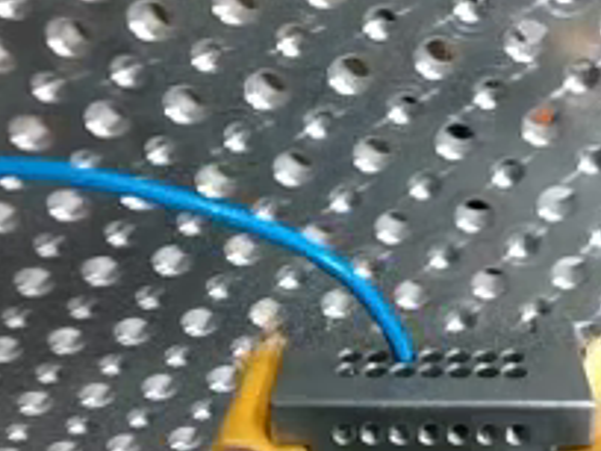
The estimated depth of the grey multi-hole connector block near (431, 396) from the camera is 0.111 m.
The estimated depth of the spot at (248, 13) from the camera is 0.198 m.
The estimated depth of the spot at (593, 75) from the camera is 0.187 m.
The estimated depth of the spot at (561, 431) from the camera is 0.109 m.
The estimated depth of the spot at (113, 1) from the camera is 0.203 m.
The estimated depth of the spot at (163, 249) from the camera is 0.236 m.
